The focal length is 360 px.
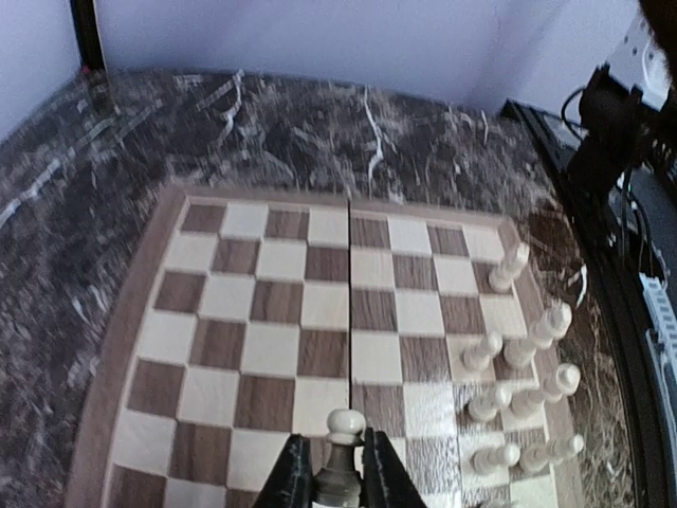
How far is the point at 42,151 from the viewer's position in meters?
0.317

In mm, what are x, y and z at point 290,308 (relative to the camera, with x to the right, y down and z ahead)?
(-23, 31, 209)

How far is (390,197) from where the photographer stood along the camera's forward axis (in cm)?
31.7

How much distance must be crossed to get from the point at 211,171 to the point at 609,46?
0.630 meters

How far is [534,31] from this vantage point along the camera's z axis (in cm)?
41.5

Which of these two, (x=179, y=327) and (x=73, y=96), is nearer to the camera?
(x=179, y=327)

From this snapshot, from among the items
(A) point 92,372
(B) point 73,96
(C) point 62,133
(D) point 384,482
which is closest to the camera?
(D) point 384,482

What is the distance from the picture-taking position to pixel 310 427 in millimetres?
167

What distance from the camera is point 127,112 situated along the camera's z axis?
0.371 meters

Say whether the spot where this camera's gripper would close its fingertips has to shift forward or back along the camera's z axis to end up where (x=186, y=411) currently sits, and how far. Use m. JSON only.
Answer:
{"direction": "forward", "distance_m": 0.071}

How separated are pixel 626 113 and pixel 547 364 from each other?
25.6 centimetres

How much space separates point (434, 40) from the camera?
0.454 m

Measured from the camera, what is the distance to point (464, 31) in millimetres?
434

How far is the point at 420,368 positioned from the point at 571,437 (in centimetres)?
9.2

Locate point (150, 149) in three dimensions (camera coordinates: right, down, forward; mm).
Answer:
(-181, -107, 328)

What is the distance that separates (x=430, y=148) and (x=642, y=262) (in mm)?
287

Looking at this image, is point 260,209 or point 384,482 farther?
point 260,209

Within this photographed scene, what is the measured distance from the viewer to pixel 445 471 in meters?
0.157

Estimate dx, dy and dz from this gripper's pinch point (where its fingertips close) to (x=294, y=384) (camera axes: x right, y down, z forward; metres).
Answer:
(-0.021, 0.013, 0.088)

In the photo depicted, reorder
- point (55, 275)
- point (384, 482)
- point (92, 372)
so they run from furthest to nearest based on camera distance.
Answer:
1. point (55, 275)
2. point (92, 372)
3. point (384, 482)

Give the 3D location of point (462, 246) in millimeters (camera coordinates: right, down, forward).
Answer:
(98, -7, 255)

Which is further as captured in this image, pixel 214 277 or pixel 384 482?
pixel 214 277

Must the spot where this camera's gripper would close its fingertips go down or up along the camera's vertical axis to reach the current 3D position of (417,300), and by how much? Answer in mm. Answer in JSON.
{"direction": "up", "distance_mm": 26}

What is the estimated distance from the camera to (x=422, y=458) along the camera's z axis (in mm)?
161

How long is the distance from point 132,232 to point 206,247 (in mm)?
85

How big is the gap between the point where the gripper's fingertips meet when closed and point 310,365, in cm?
9.7

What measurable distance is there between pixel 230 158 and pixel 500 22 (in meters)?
0.434
